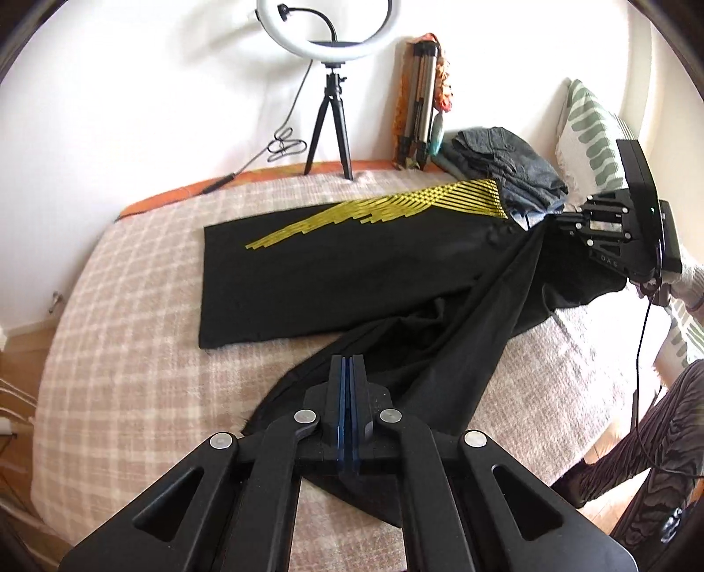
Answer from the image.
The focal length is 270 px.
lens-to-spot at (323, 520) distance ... 5.4 inches
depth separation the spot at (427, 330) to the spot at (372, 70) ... 7.9 inches
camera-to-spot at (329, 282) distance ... 11.2 inches
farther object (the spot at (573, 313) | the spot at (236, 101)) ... the spot at (236, 101)
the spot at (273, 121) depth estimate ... 18.1 inches
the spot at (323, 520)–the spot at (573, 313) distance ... 14.8 inches
